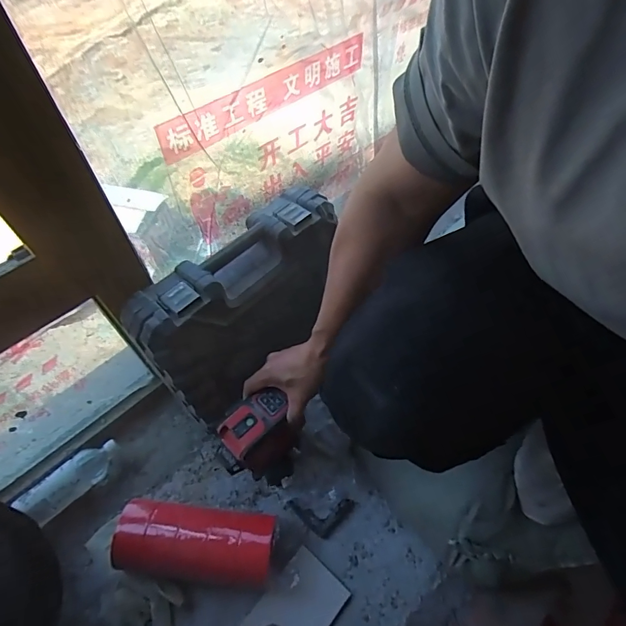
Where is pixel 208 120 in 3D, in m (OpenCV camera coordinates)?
(-0.143, -0.262, 0.548)

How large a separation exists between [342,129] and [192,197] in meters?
0.336

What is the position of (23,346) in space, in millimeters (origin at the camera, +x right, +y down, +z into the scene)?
(-398, 46, 553)

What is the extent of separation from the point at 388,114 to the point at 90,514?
0.942 metres

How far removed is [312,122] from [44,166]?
0.422 meters

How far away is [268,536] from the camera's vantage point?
2.012 feet

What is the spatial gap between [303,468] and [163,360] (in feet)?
1.122

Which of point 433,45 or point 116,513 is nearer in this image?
point 433,45

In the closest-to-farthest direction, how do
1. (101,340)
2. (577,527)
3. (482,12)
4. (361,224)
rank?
(482,12) → (361,224) → (577,527) → (101,340)

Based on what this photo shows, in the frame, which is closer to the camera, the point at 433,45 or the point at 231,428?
the point at 433,45

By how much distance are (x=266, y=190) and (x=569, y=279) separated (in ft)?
1.793

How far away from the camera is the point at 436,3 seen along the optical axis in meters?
0.250

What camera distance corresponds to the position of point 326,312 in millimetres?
508

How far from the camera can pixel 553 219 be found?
240 mm

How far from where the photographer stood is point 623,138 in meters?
0.190

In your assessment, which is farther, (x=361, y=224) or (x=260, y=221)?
(x=260, y=221)

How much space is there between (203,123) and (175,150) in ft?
0.180

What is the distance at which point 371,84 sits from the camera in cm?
74.5

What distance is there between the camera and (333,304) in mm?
497

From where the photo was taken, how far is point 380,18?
0.666m

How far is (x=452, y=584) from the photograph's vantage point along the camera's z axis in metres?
0.641

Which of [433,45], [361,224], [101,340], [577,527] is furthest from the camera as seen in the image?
[101,340]

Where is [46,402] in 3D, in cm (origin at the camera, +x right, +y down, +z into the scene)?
(-42.7, 14.3, 64.6)
